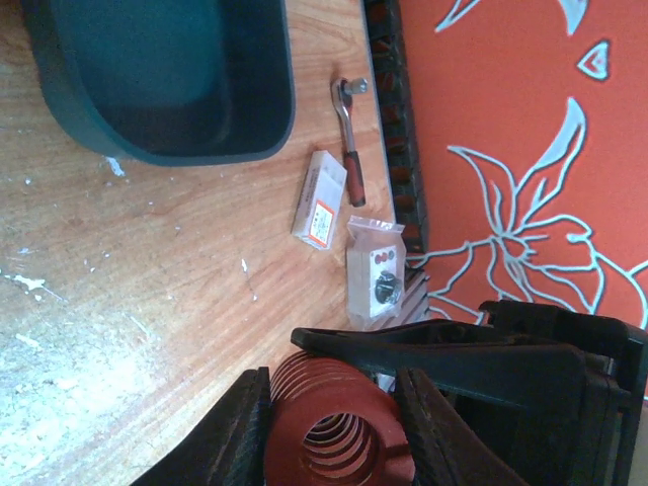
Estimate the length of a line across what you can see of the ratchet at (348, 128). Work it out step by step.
Actual size ≈ 13.3 cm
Opposite edges: (348, 80), (348, 195)
Size in the image = 195 − 80 = 115 px
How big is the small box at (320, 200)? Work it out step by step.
Actual size ≈ 10.0 cm
Opposite edges: (309, 244), (332, 156)
Size in the image = √((332 − 309)² + (244 − 156)²) = 91 px
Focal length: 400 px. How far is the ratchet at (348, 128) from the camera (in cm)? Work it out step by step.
Distance = focal length × actual size / size in the image = 400 × 13.3 / 115 = 46.3 cm
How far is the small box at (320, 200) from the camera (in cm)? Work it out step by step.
Distance = focal length × actual size / size in the image = 400 × 10.0 / 91 = 44.0 cm
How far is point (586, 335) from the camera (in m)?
0.129
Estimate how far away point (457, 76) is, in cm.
55.8
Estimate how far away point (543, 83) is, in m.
0.506
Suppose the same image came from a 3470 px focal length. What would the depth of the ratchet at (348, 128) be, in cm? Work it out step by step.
Distance = focal length × actual size / size in the image = 3470 × 13.3 / 115 = 401.3 cm
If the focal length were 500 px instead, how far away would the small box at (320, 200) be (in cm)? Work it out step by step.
Distance = focal length × actual size / size in the image = 500 × 10.0 / 91 = 54.9 cm
